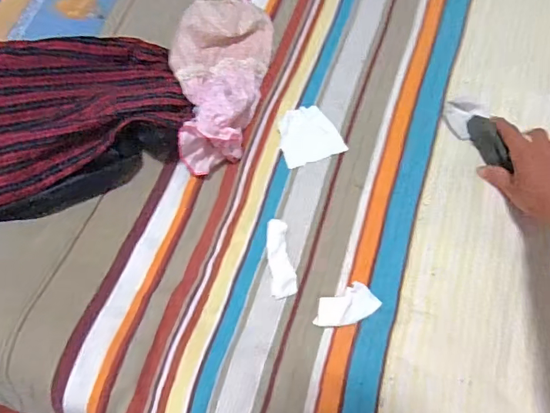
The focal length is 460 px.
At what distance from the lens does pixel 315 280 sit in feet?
1.649

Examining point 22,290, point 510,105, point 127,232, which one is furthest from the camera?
point 510,105

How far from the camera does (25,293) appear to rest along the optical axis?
468mm

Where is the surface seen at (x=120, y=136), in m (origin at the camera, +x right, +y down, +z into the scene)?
(-0.165, -0.075, 0.501)

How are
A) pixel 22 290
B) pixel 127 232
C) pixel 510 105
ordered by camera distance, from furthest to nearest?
pixel 510 105
pixel 127 232
pixel 22 290

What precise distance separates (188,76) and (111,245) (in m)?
0.213

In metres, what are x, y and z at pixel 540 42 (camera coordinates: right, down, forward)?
(0.365, -0.224, 0.618)

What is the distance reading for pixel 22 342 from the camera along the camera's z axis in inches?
17.95

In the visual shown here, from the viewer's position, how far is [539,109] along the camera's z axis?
1.907 feet

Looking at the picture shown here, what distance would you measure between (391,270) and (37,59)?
1.459ft

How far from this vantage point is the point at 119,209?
0.531 meters

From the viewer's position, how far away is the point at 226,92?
1.770ft

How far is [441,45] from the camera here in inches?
24.22

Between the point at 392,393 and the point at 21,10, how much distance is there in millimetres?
683

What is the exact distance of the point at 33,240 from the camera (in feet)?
1.617

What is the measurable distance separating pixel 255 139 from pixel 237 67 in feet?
0.318

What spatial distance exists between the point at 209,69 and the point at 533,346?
48.3 centimetres

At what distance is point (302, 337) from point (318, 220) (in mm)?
131

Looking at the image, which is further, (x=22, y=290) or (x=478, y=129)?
(x=478, y=129)

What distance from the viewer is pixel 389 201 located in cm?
53.2

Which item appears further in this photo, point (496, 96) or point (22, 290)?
point (496, 96)

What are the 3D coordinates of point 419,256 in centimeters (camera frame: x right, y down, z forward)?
(16.2, 5.6, 51.2)
